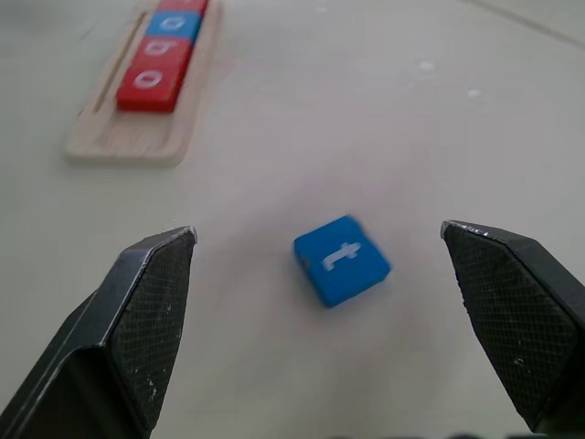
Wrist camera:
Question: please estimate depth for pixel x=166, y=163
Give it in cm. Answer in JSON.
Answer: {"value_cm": 18.4}

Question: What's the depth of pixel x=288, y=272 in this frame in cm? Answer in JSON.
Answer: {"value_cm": 14.4}

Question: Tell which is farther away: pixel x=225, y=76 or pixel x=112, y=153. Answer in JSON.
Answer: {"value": "pixel x=225, y=76"}

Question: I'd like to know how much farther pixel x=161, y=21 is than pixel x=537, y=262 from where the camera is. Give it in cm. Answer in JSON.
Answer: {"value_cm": 17.9}

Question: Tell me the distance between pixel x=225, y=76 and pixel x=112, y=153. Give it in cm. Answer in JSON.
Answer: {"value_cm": 8.1}

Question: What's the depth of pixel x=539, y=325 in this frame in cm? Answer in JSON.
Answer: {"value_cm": 6.5}

